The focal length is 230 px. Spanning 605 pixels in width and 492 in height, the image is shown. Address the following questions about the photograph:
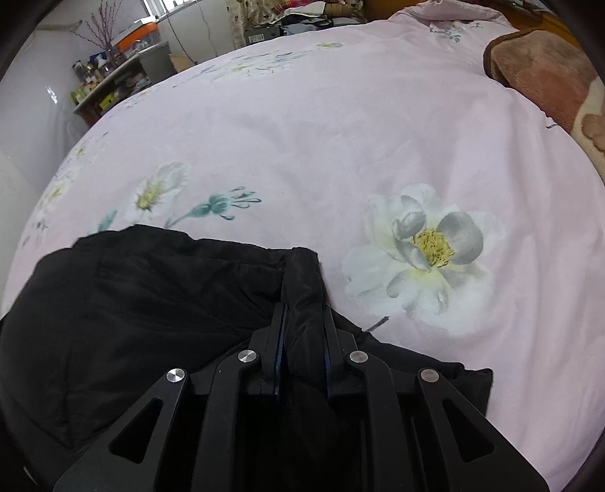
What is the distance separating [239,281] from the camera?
0.132 meters

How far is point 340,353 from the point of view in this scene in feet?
0.263

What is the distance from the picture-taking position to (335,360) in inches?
3.02

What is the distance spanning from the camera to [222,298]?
0.403 feet

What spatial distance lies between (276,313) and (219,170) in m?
0.170

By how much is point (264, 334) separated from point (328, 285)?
0.057 metres

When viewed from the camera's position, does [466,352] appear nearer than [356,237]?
Yes

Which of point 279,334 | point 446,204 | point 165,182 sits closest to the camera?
point 279,334

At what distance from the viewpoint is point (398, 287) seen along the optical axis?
0.125m

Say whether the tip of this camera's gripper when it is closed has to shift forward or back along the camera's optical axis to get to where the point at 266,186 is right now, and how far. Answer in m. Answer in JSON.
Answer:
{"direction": "forward", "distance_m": 0.058}

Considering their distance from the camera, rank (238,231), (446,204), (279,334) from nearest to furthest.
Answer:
1. (279,334)
2. (446,204)
3. (238,231)

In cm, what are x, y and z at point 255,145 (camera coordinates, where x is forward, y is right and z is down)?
(21.8, -4.6, -11.1)

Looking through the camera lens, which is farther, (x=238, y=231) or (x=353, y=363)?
(x=238, y=231)

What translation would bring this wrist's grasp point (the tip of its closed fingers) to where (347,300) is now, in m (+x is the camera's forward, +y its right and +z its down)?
(0.002, 0.026, -0.010)

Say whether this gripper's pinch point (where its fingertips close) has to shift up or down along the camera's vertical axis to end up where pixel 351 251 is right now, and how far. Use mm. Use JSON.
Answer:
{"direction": "up", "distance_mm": 38}

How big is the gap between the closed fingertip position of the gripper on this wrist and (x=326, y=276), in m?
0.030

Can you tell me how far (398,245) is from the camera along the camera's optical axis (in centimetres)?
13.5

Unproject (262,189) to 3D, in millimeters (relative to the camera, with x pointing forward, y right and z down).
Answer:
(186, -31, -54)

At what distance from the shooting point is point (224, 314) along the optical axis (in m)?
0.118

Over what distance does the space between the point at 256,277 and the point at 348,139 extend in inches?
5.77

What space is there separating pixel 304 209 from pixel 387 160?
8.1cm

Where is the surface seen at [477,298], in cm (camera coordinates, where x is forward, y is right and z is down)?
(10.6, 10.4, 2.6)

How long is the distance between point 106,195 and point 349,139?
36.3 cm

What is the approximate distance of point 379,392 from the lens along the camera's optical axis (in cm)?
5.9

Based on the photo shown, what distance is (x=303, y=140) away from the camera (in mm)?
203

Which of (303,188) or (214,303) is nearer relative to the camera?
(214,303)

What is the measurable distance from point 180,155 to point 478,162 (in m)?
0.331
